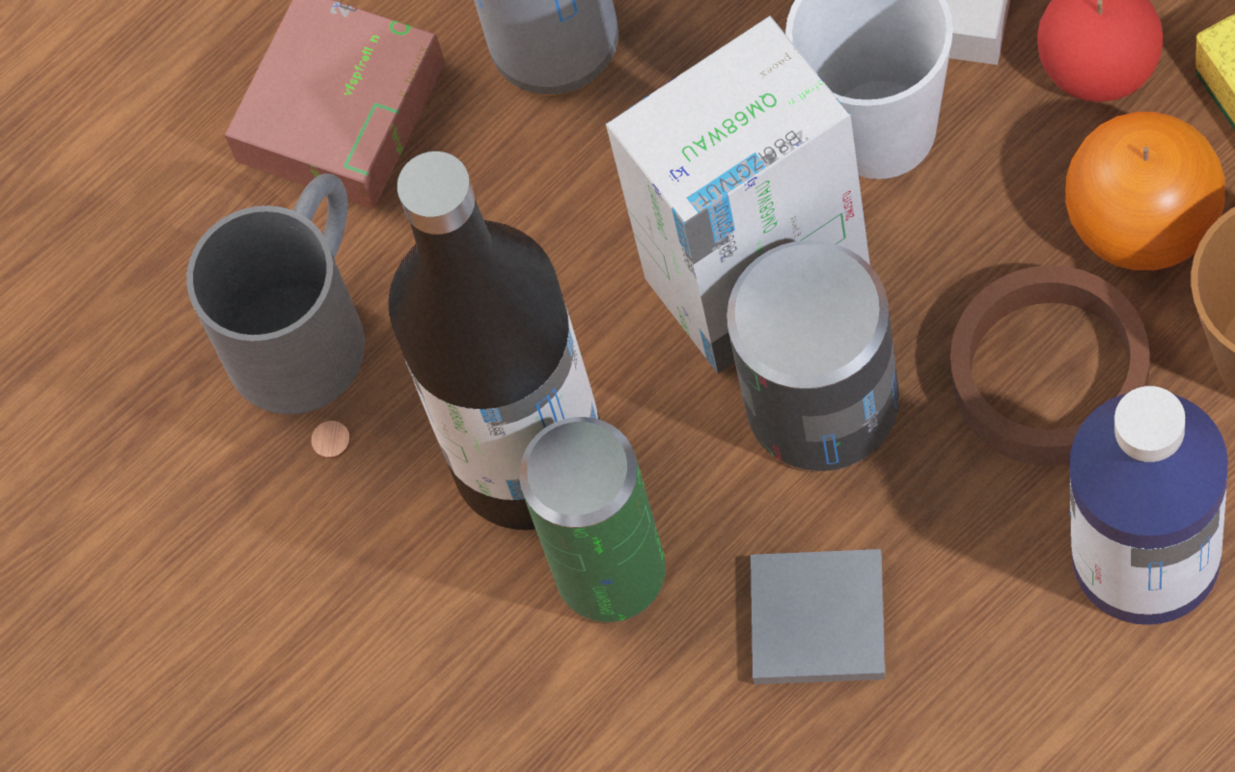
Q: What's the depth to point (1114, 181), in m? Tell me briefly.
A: Estimated at 1.87m.
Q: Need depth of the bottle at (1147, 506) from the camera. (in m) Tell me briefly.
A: Roughly 1.74m.
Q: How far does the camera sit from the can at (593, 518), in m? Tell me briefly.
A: 1.77m or so.
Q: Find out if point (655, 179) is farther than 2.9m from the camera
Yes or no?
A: no
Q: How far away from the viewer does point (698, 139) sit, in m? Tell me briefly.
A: The depth is 1.79m.
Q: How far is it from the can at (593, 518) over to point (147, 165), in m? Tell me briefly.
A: ~0.37m
